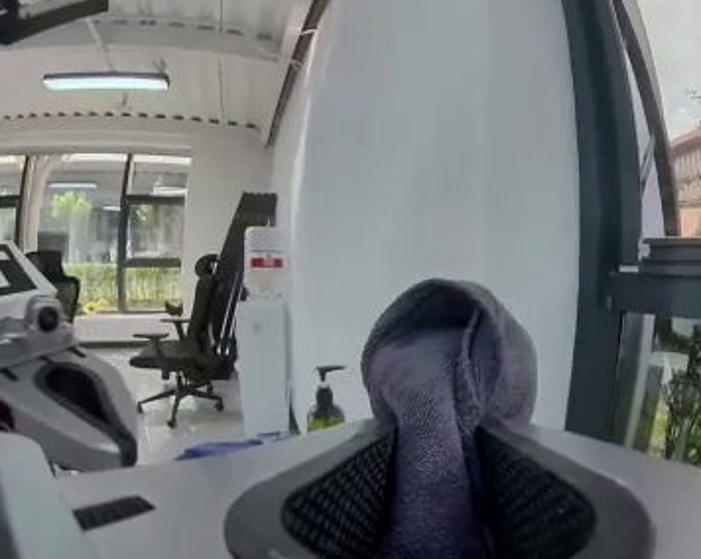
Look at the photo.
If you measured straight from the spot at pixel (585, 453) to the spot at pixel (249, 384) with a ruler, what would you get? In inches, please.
79.1
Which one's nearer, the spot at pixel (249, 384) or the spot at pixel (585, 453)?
spot at pixel (585, 453)
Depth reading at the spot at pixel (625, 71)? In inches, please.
12.0
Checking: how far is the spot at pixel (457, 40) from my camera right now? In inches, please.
14.1
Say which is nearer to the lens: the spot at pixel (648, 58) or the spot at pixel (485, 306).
spot at pixel (485, 306)
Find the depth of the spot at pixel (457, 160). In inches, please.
14.2
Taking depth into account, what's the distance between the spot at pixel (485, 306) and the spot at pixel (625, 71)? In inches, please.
23.4
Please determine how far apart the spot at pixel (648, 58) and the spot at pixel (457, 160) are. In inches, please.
19.1
